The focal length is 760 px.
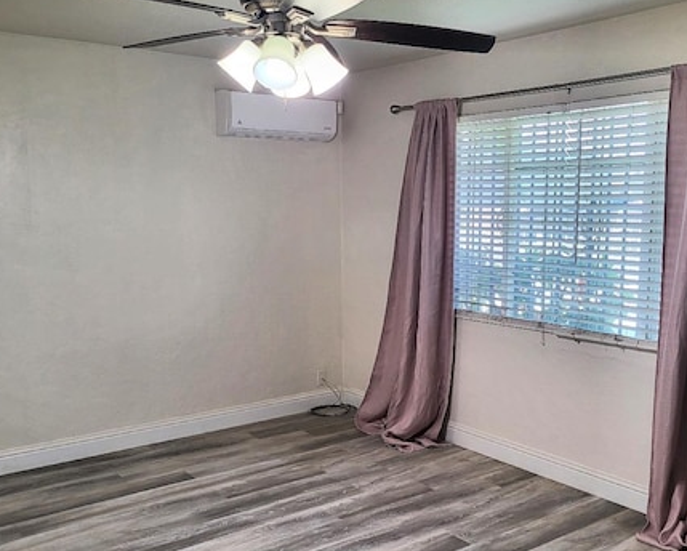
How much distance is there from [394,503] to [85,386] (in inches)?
78.1

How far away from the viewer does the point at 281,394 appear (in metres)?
5.31

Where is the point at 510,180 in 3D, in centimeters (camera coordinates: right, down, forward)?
(92, -53, 417)

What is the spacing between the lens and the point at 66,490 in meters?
4.01

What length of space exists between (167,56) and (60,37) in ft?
2.03

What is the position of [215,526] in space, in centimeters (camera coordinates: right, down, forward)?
(-59, 116, 353)

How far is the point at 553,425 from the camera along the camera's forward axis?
4015 mm

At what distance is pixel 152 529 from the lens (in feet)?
11.5

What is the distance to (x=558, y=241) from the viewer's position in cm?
390

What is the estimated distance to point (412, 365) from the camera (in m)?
4.74

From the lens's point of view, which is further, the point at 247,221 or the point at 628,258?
the point at 247,221

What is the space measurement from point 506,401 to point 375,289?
134cm

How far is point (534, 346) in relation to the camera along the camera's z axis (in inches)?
161

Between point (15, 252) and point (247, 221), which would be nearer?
point (15, 252)

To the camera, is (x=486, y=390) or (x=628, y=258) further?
(x=486, y=390)

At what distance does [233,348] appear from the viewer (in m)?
5.07

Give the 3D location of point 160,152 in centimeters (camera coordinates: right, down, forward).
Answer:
(-109, -73, 469)

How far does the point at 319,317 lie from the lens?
544cm

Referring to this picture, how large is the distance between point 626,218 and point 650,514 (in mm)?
1374

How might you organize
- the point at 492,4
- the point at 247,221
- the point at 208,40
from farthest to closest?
the point at 247,221 > the point at 208,40 > the point at 492,4

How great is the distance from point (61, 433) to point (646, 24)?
3.78 metres

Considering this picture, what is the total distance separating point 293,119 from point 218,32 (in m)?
2.54

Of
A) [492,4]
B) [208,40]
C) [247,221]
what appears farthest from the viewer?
[247,221]
